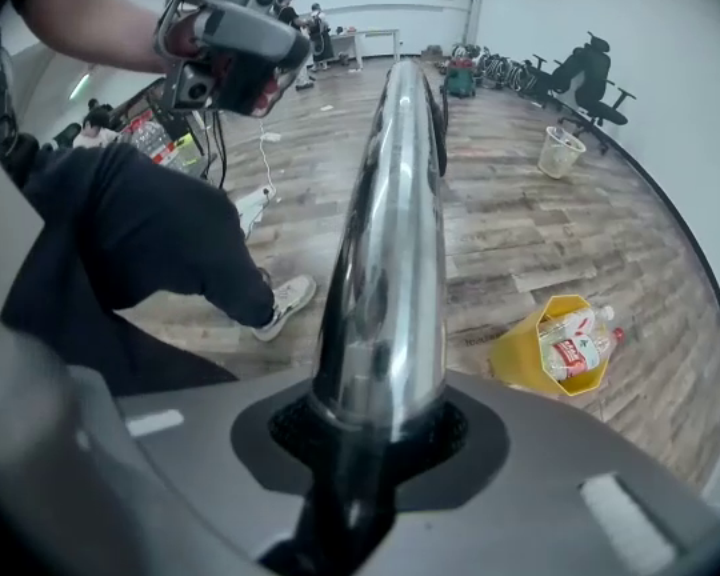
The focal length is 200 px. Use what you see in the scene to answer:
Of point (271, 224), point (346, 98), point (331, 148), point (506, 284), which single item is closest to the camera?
point (506, 284)

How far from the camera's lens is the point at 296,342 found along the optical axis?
671 mm

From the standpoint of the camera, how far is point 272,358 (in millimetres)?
657

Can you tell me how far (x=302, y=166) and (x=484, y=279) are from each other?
1.203m

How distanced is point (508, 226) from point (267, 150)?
5.651ft

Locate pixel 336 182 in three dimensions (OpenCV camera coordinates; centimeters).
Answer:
(-13.4, -56.9, 99.7)

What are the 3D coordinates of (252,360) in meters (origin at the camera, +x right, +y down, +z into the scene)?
(-0.376, 0.259, 0.659)

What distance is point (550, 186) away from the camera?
810mm

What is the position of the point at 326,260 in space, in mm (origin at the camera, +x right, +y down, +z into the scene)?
(-136, -108, 793)

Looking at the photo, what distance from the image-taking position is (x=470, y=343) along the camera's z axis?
0.592 m

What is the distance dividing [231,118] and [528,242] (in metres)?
3.686

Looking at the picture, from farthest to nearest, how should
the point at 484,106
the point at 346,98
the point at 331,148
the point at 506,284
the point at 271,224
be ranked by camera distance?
the point at 346,98 > the point at 484,106 > the point at 331,148 > the point at 271,224 > the point at 506,284

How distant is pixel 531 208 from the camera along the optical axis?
765 mm

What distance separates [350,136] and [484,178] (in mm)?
981

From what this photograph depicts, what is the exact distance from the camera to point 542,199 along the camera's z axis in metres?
0.778

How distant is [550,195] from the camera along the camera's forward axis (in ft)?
2.569

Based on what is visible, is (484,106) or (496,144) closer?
(496,144)

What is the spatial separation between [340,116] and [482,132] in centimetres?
122.4

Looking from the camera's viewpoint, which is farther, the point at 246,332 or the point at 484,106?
the point at 484,106

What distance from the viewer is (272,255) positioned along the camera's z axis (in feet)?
2.756

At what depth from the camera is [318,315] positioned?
27.57 inches

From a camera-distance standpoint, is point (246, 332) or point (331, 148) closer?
point (246, 332)

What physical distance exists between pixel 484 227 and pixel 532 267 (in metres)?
0.268
